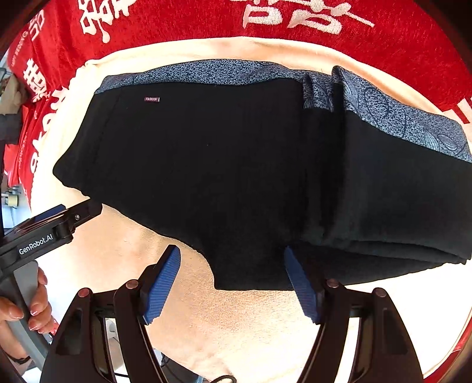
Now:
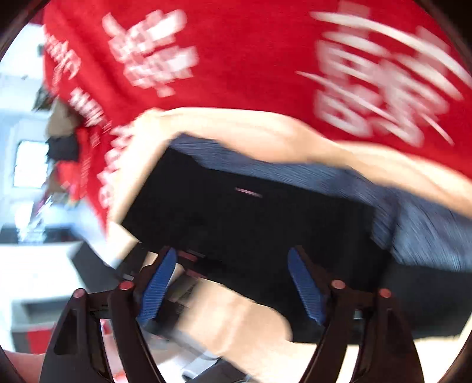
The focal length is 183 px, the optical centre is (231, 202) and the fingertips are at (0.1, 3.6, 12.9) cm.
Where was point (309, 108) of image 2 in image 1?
[229, 20]
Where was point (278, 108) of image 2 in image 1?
[202, 31]
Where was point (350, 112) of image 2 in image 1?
[268, 9]
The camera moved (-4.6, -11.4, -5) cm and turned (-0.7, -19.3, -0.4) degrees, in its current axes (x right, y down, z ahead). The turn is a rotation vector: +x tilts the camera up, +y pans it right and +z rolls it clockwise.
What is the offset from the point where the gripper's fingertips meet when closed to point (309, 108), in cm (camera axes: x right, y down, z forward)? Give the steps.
Match in image 1: (229, 20)
Lens distortion: too large to triangulate
Estimated depth ≈ 18.7 cm
Right of the camera ≈ 9.5 cm
Down from the camera ≈ -11.5 cm
Offset = (right, down, depth) - fingertips = (9.5, -11.5, 18.7) - (0.1, 3.6, 12.9) = (9.4, -15.1, 5.8) cm
Would closing now pinch that exact spot? no
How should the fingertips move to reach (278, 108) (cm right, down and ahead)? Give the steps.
Match in image 1: (202, 31)
Lens distortion: too large to triangulate
Estimated depth ≈ 22.0 cm
Right of the camera ≈ 6.4 cm
Down from the camera ≈ -12.8 cm
Offset = (right, down, depth) - fingertips = (6.4, -12.8, 22.0) - (0.1, 3.6, 12.9) = (6.3, -16.4, 9.1) cm
Would closing now pinch that exact spot? no
